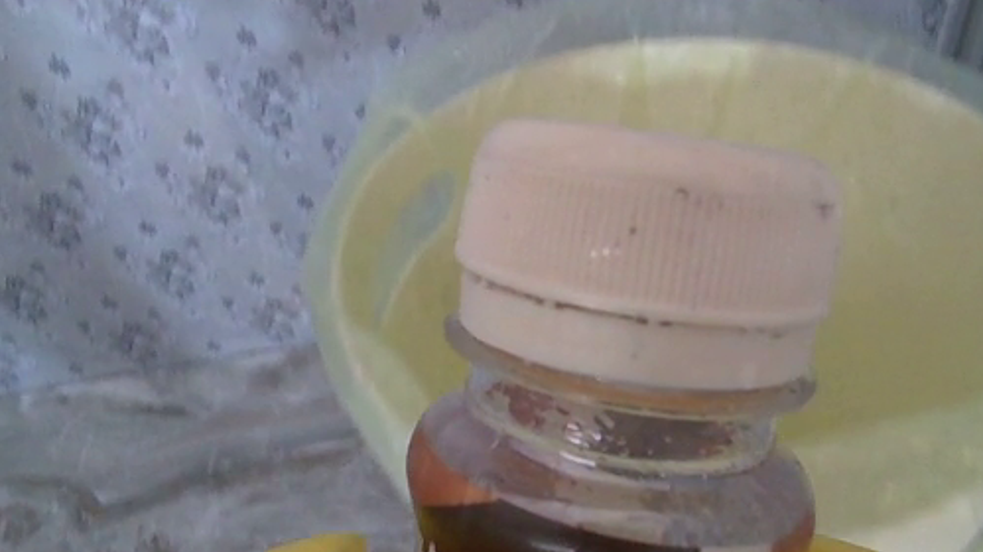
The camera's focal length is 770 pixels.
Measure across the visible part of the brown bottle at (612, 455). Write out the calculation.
Actual span ≈ 3.9 cm
Edges: (421, 418), (810, 495)
Span in pixels = sqrt((810 - 421)^2 + (495 - 418)^2) = 397 px
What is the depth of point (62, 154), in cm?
50.9
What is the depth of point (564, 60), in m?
0.366
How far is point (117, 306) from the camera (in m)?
0.602
